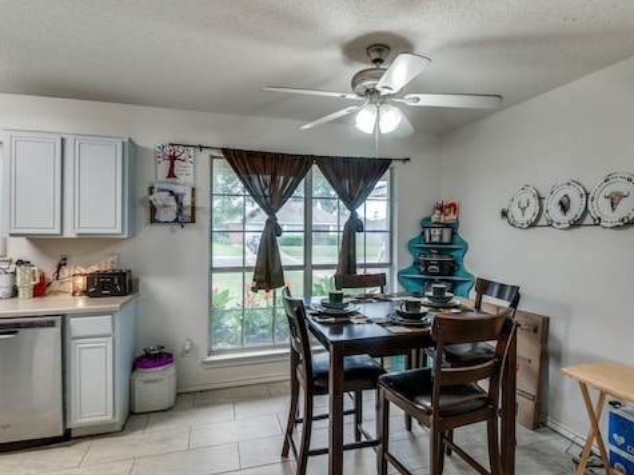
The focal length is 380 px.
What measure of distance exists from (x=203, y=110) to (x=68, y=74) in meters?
1.01

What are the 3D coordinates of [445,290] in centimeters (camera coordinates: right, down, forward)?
(87, 35, 252)

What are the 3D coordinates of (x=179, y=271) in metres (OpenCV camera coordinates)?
(-1.22, 0.30, 3.55)

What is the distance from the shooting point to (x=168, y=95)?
124 inches

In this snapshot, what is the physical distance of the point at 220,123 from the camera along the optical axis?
11.8ft

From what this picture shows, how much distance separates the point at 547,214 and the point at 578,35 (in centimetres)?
126

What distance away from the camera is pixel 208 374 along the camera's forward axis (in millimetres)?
3606

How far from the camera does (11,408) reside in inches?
105

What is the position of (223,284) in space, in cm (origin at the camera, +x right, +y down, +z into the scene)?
(-88, 45, 375)

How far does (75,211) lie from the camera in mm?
3079

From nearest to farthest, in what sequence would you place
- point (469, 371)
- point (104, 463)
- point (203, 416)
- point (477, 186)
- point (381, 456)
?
point (469, 371) → point (381, 456) → point (104, 463) → point (203, 416) → point (477, 186)

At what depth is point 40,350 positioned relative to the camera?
8.81 ft

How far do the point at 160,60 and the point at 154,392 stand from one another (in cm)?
247

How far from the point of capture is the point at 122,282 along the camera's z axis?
3.19 meters

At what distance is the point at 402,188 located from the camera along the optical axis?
4.07 metres

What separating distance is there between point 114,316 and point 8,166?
1337 mm

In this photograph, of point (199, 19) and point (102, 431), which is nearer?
point (199, 19)

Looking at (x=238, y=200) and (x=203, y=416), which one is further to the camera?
(x=238, y=200)

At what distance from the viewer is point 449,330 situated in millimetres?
1612

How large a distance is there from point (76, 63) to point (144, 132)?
876 mm

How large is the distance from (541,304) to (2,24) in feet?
12.6

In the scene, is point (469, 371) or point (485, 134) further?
point (485, 134)

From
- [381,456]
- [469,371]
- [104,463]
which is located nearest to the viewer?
[469,371]
